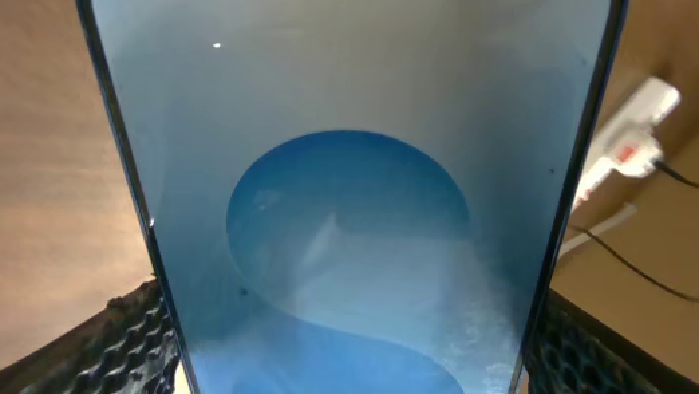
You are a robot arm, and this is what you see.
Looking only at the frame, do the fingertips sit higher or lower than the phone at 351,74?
lower
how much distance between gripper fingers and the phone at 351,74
~2.1 in
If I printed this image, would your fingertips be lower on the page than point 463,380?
no
